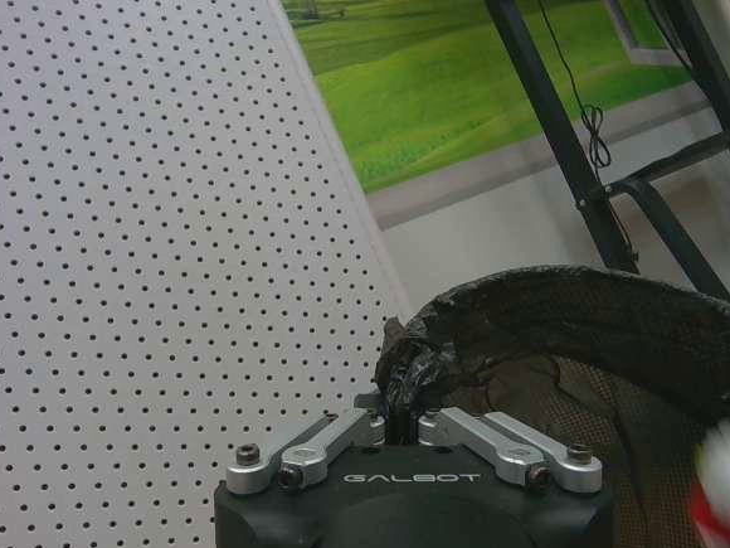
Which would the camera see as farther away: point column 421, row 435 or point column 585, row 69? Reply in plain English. The more distant is point column 585, row 69.
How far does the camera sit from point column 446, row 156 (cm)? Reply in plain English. Around 111.6 cm.
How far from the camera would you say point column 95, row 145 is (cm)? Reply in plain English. Approximately 42.1 cm.
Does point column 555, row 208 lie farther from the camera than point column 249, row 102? Yep
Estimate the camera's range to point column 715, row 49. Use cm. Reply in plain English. That's 121.9 cm.
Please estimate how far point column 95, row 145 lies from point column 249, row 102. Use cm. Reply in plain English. 13.8 cm
